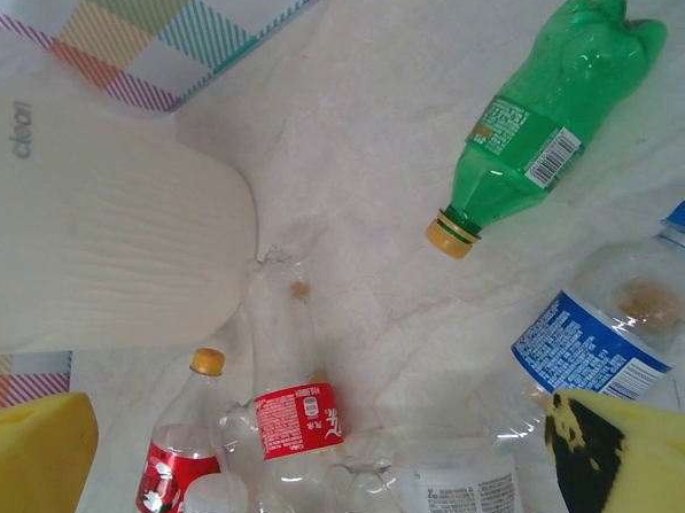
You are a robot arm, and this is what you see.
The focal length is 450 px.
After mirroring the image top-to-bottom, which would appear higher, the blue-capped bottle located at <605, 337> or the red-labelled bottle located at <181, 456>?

The red-labelled bottle.

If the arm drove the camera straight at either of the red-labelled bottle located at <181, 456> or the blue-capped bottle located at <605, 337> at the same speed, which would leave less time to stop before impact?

The blue-capped bottle.

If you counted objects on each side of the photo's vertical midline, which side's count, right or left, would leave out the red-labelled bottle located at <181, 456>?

Right.

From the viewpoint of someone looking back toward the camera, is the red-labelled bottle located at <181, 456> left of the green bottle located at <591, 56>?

No.

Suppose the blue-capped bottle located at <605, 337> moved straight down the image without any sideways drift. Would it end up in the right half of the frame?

Yes.

